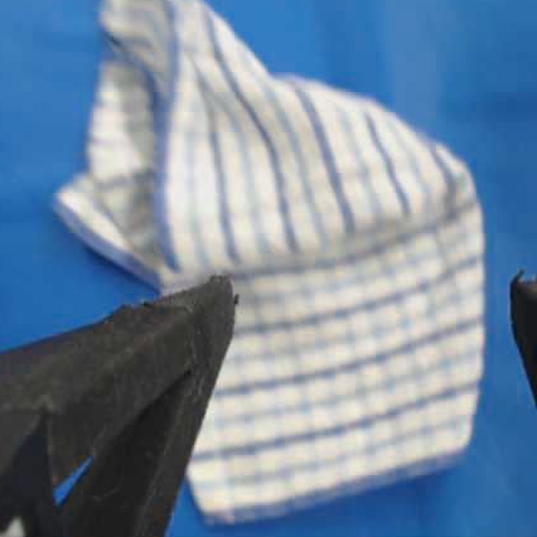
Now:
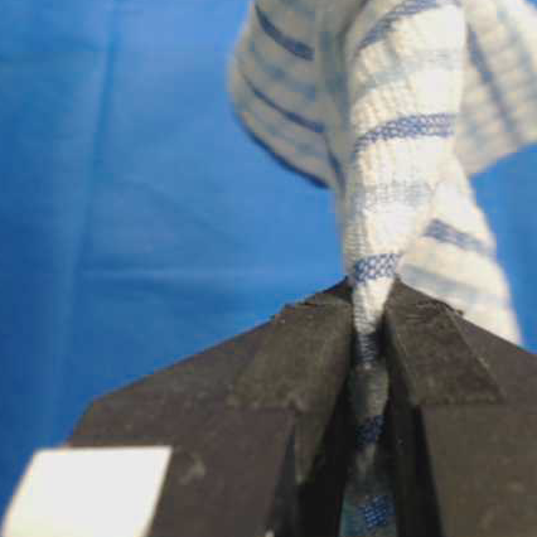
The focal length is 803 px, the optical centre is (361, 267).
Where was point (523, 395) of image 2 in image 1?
on the gripper
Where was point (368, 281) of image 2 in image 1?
moved
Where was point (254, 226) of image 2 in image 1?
[5, 114]
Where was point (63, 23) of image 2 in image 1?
out of view
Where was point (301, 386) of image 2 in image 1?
on the gripper
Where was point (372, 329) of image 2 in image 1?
moved
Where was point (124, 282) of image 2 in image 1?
out of view
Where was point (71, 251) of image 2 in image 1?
out of view
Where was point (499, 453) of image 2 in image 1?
on the gripper
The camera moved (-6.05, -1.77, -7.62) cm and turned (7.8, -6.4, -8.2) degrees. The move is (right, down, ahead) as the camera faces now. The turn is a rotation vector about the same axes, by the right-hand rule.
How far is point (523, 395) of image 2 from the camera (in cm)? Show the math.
Match in image 1: it moves with the camera, so can't triangulate
Depth ≈ 9.5 cm
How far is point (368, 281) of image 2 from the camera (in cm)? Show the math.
Match in image 1: it moved, so can't triangulate
Depth ≈ 13.1 cm
